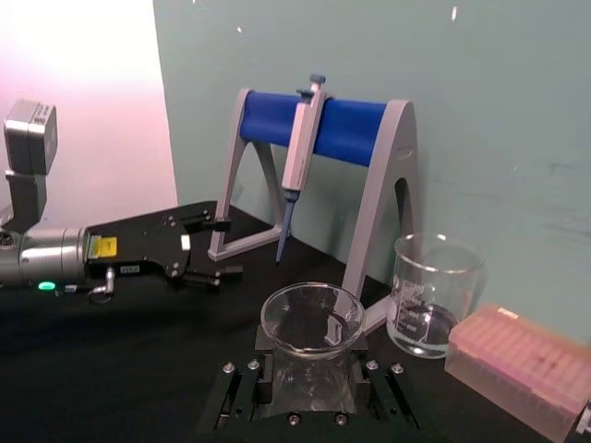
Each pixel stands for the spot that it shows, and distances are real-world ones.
### how far away is the spot at 230,209 from the spot at 167,133
Roughly is fine. Tell me briefly.
That's roughly 14 inches.

### the depth at the spot at 86,332? Roughly is fine. Tell me briefly.
Its depth is about 17 inches.

### What is the depth value of the spot at 167,133? Roughly is fine. Tell me briefly.
That's 40 inches.

